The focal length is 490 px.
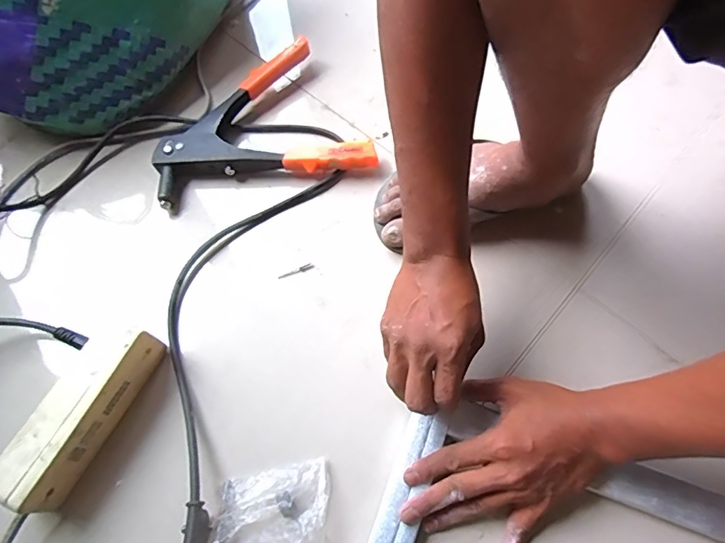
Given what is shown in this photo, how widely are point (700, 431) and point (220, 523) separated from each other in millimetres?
364

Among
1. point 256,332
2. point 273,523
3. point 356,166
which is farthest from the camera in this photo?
point 356,166

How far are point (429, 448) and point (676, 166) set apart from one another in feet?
1.477

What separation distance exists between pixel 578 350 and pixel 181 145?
48.0cm

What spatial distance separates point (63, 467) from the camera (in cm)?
42.5

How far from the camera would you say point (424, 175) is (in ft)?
1.201

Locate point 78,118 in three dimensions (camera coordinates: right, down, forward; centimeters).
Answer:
(-31.9, -17.3, 58.7)

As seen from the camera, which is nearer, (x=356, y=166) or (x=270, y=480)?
(x=270, y=480)

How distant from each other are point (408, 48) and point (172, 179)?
0.342 metres

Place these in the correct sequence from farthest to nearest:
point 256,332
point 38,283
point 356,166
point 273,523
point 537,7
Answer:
point 38,283, point 356,166, point 256,332, point 273,523, point 537,7

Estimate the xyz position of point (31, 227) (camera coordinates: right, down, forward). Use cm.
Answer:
(-37.9, -5.1, 60.3)

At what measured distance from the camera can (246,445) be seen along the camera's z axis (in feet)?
1.446

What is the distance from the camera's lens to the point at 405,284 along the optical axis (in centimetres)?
41.3

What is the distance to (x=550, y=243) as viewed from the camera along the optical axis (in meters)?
0.525

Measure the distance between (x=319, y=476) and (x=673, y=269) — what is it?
0.421 m

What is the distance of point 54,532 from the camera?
0.434 m

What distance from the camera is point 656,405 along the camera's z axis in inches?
12.66

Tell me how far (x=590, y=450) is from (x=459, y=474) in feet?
0.347

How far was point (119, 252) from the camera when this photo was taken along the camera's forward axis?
844 mm

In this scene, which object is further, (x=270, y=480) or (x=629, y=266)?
(x=629, y=266)

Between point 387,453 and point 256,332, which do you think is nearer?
point 387,453

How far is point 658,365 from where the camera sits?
452 millimetres

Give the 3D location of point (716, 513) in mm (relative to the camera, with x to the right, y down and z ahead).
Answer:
(297, 203, 387)
